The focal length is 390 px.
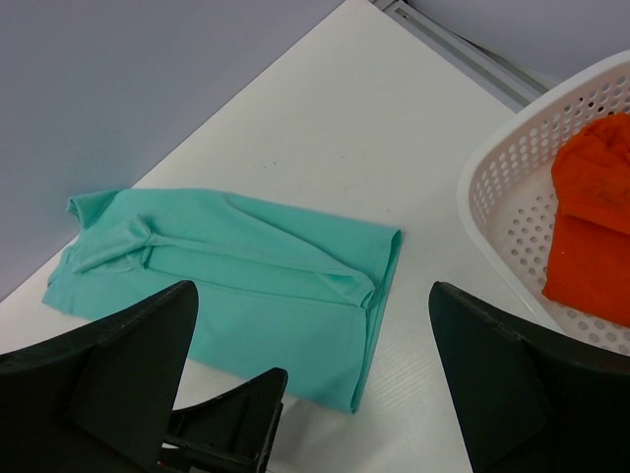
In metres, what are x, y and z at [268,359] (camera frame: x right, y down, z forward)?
(-0.052, 0.143, 0.448)

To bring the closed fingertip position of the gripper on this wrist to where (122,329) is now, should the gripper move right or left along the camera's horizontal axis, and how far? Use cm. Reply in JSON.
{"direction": "left", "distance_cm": 4.4}

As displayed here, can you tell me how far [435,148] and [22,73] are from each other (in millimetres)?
513

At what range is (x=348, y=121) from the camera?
51.9 cm

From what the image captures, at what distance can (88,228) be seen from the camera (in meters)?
0.675

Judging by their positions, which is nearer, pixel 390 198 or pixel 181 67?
pixel 390 198

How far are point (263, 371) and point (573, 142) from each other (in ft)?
1.288

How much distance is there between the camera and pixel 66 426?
7.3 centimetres

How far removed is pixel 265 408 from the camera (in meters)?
0.295

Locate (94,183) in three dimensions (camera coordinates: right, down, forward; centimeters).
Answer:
(-36.3, -8.6, 64.0)

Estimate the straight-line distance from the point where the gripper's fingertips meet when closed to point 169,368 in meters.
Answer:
0.056

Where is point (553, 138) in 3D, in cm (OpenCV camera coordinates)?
(22.4, -9.0, 35.7)

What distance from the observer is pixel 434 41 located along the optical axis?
0.514 metres

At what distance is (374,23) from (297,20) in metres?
0.121

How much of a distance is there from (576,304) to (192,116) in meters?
0.581

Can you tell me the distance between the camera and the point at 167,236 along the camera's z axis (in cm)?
58.4

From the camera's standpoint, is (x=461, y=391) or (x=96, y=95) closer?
(x=461, y=391)

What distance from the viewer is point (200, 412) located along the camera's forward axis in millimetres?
287

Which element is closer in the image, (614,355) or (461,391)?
(614,355)

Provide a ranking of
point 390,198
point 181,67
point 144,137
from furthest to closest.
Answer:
point 144,137
point 181,67
point 390,198

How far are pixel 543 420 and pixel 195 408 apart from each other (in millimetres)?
265

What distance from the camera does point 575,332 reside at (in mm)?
324

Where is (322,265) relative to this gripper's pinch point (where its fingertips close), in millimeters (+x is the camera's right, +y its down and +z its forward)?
(14, 16, 296)

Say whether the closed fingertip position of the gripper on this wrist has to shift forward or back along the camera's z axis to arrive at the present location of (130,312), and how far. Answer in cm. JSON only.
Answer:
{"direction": "back", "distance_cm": 4.2}

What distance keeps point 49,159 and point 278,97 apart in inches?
13.94

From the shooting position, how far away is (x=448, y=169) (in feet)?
1.429

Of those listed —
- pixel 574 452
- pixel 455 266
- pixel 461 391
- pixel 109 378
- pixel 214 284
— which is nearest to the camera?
pixel 574 452
